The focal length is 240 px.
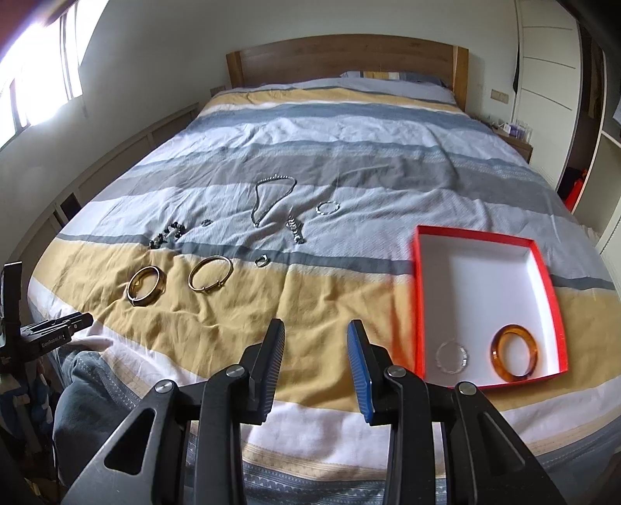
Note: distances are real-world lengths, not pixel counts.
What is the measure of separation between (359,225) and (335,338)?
0.625 ft

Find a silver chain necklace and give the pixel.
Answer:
(272, 198)

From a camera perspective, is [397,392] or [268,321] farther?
[268,321]

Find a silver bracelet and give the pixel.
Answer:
(327, 207)

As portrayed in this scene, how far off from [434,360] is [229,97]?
1750mm

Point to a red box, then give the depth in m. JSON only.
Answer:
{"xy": [418, 295], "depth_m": 0.253}

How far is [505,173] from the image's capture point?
0.462 metres

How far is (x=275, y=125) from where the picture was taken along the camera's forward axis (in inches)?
32.15

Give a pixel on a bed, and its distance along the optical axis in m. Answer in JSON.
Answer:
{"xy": [348, 129], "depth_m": 0.704}

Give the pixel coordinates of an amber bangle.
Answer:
[514,352]

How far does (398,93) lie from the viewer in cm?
113.2

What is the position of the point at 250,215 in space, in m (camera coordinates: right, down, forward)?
(-0.116, -0.087, 0.408)

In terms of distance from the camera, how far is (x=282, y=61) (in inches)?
52.25

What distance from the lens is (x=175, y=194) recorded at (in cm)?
49.6

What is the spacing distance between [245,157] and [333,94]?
92.1 cm

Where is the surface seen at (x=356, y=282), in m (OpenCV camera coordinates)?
(0.050, 0.022, 0.296)

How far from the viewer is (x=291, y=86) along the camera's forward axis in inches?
49.08

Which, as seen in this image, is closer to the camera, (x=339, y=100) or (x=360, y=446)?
(x=360, y=446)

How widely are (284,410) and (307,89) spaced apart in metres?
1.576

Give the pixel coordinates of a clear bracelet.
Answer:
(452,357)

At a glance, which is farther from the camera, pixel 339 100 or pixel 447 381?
pixel 339 100

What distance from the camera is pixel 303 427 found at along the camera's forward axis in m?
0.183

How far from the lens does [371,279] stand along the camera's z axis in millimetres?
296
